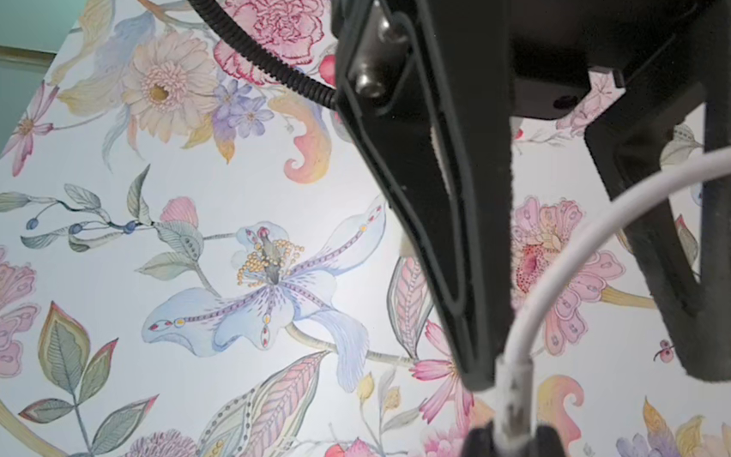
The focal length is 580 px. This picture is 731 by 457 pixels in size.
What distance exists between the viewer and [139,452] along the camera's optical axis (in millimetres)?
655

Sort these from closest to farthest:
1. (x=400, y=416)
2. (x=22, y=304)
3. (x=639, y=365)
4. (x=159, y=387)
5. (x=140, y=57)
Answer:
(x=639, y=365) < (x=400, y=416) < (x=159, y=387) < (x=22, y=304) < (x=140, y=57)

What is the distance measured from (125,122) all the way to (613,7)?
75.9 cm

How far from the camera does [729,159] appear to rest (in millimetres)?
96

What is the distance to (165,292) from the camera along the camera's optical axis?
702mm

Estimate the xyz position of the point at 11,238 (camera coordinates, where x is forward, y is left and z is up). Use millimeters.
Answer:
(771, 374, 0)

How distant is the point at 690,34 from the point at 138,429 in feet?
2.13

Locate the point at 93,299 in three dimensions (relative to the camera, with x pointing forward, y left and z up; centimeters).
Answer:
(72.0, 27.1, -6.1)

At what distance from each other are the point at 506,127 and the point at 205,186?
2.203 ft

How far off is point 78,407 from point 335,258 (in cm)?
27.1

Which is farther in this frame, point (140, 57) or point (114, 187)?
point (140, 57)

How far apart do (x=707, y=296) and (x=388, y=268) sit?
530 mm

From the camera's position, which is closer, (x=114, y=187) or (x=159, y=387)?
(x=159, y=387)

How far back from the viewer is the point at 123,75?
815 millimetres

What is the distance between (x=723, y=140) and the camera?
108mm

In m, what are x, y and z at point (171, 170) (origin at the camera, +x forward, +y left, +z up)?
(0.752, 0.215, 0.070)

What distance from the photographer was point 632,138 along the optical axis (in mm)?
144

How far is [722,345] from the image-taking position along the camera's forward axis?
0.11 metres

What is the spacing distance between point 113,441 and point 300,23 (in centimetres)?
47.2

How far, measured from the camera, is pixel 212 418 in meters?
0.65

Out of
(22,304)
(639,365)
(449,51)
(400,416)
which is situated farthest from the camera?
(22,304)

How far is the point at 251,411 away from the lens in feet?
2.09

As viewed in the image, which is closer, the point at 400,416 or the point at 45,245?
the point at 400,416
